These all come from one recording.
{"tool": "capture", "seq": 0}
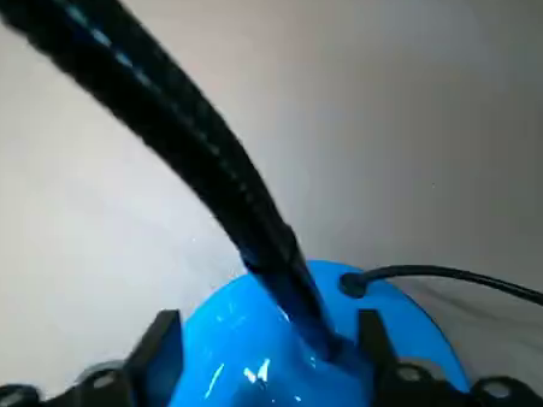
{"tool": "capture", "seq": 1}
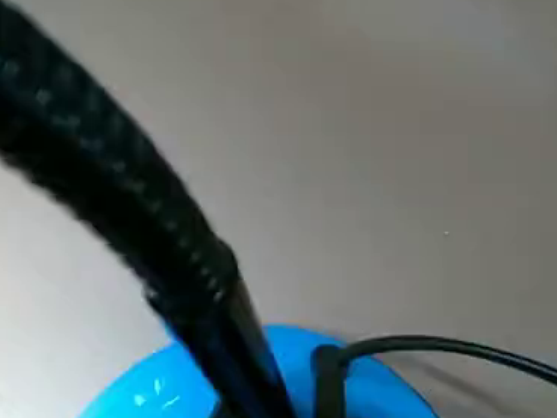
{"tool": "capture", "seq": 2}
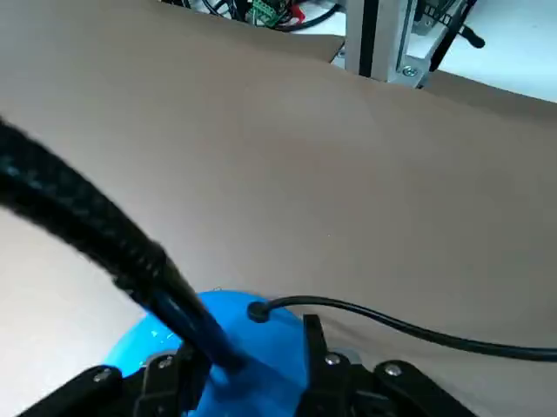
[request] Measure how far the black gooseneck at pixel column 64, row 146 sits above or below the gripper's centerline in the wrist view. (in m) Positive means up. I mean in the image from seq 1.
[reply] 0.070
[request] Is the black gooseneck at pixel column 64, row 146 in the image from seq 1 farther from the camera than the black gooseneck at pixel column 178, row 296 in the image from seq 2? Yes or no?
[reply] no
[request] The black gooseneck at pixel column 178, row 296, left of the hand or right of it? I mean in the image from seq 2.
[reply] left
